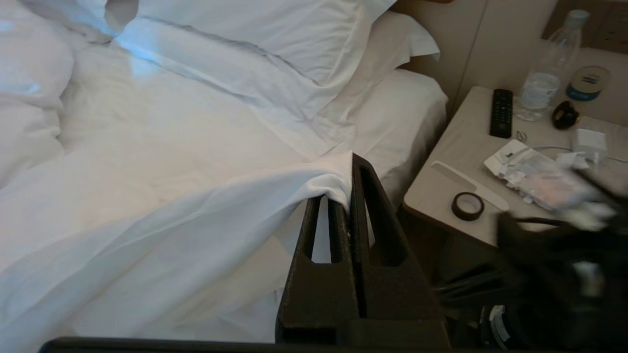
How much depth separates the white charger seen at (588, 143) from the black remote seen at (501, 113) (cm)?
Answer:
The black remote seen at (501, 113) is more remote from the camera than the white charger seen at (588, 143) by 10.9 cm.
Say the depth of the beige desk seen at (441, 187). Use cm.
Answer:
The distance between the lens and the beige desk seen at (441, 187) is 66.2 cm.
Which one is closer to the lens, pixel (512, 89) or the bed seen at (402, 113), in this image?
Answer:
Depth-wise, of pixel (512, 89) and the bed seen at (402, 113), the nearer is the bed seen at (402, 113).
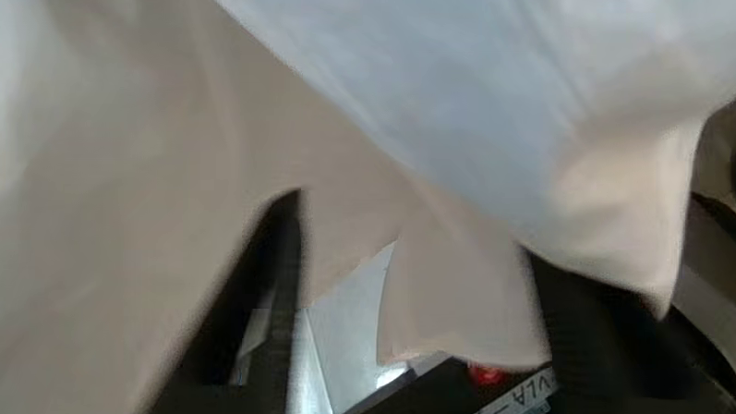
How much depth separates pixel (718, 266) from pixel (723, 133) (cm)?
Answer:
Pixel (723, 133) is more remote from the camera than pixel (718, 266) by 23.3 cm.
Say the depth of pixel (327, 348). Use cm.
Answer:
The distance between the lens and pixel (327, 348) is 45.1 cm.
